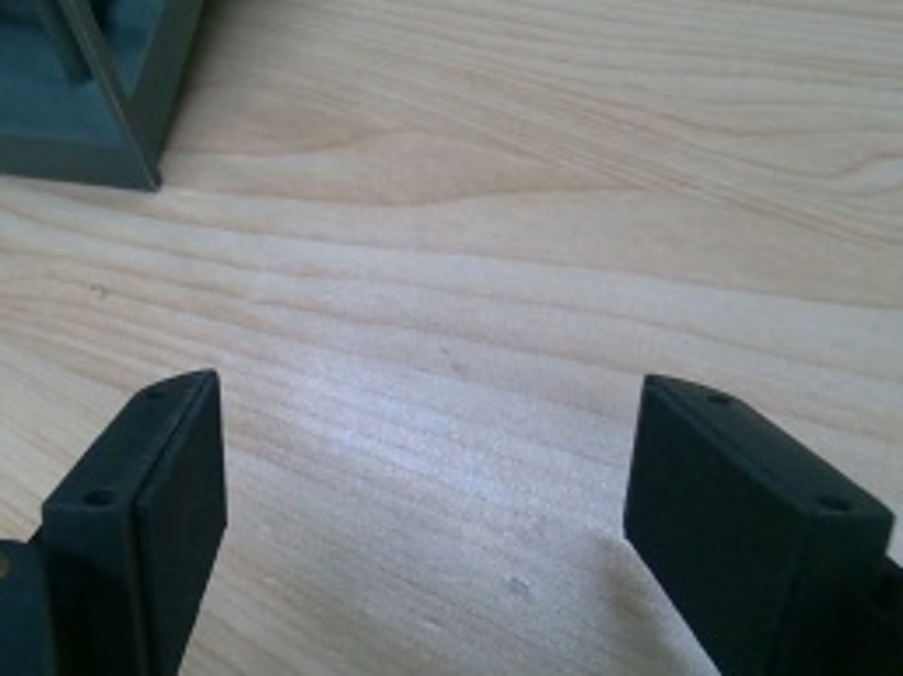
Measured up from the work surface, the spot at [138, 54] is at 2.1 centimetres.
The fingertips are 2.0 centimetres off the work surface.
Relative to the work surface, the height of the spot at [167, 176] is 0.0 centimetres.
